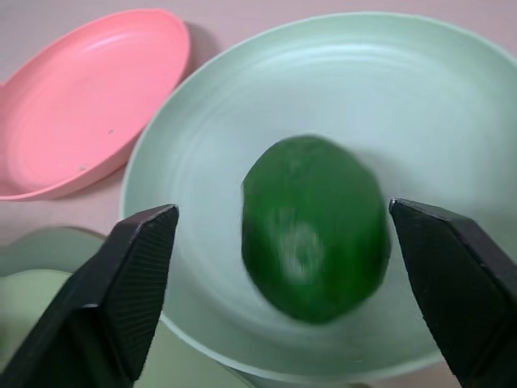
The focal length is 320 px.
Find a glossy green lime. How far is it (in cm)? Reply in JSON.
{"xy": [315, 226], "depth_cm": 9.7}
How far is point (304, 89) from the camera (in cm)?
19.2
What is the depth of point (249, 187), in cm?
12.1
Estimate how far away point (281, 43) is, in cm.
21.1
